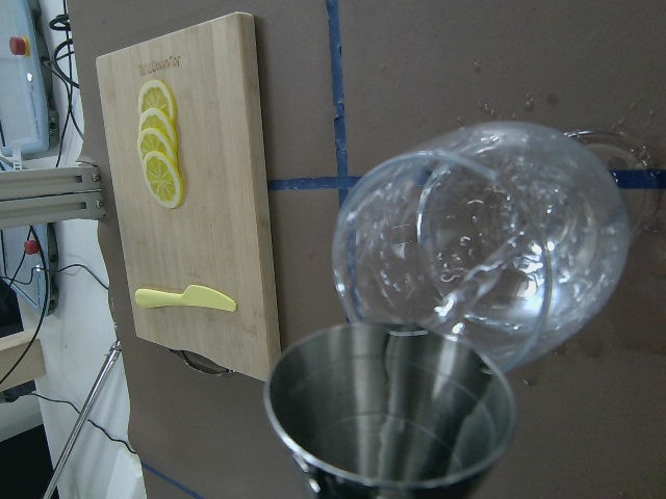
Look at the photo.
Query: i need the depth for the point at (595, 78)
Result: About 26.2 cm
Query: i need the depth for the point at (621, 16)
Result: About 24.9 cm
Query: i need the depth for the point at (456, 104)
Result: About 31.3 cm
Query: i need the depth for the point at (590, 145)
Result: About 27.0 cm
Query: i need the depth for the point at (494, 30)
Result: About 28.9 cm
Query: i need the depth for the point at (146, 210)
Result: About 53.0 cm
